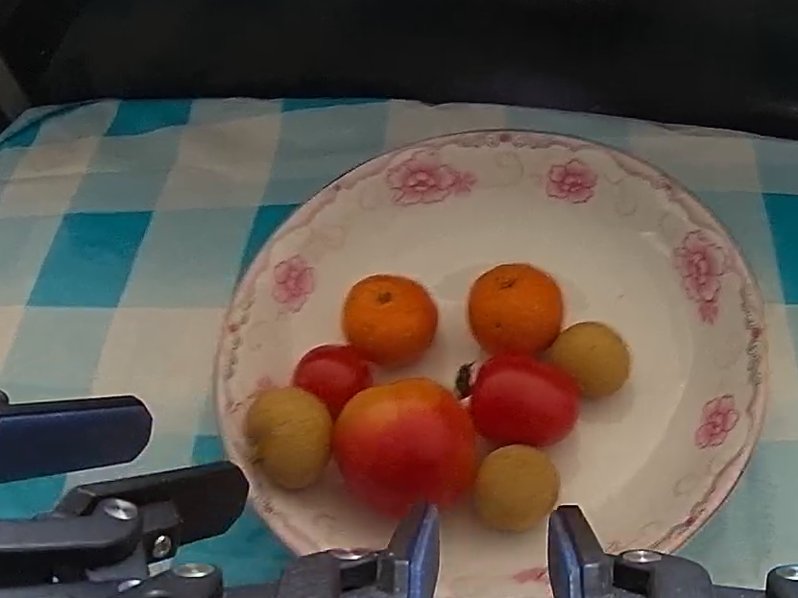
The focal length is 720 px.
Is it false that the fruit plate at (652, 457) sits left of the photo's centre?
yes
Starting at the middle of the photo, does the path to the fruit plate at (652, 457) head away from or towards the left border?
away from
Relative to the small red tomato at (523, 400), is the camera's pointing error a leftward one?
yes
